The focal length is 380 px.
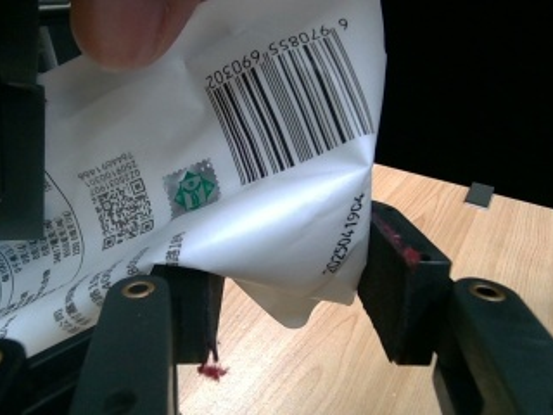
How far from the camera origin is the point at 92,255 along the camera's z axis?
8.3 centimetres

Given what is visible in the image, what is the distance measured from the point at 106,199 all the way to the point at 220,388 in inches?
6.14

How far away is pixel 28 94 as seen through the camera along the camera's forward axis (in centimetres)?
7.4

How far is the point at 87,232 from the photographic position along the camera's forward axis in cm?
8.4

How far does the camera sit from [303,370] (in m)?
0.21

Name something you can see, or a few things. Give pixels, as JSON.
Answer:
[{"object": "white packet", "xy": [258, 199]}]

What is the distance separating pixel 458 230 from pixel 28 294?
32.5 cm

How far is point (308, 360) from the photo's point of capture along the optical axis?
21.9 centimetres

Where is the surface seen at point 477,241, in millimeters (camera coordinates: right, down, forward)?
(166, 28, 320)

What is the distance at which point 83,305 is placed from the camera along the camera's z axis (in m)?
0.08

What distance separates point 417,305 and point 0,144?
0.294 ft

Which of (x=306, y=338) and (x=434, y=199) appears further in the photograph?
(x=434, y=199)

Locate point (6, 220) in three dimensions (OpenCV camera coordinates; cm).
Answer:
(-6.1, 0.3, 8.0)

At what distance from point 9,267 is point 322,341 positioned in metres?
0.18

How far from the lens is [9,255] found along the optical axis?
0.09 metres

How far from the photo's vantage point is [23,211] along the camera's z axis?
79 millimetres

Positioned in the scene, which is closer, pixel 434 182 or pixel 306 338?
pixel 306 338

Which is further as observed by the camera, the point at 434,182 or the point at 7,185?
the point at 434,182
